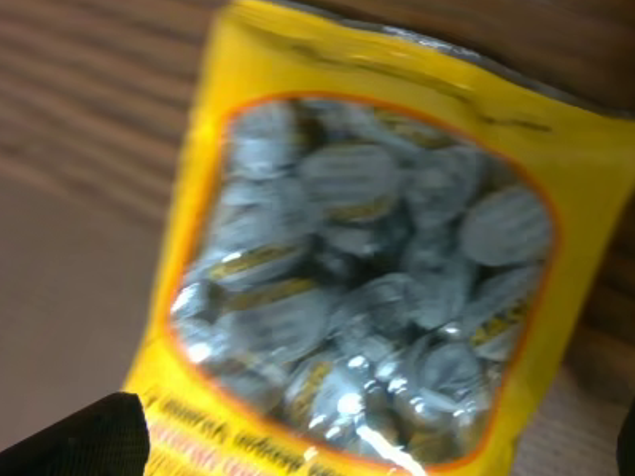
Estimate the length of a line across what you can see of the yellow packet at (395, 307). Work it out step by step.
Physical span ~ 9.9 cm
Endpoints: (165, 251), (562, 349)
Span in the image = sqrt((562 - 165)**2 + (349 - 251)**2) = 409 px
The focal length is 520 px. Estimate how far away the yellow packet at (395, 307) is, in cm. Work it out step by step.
Depth = focal length * physical span / span in the image = 520 * 9.9 / 409 = 12.6 cm
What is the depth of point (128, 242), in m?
0.157
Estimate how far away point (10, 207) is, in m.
0.165
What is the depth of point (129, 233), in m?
0.157
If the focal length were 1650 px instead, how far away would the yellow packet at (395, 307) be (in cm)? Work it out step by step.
Depth = focal length * physical span / span in the image = 1650 * 9.9 / 409 = 39.9 cm
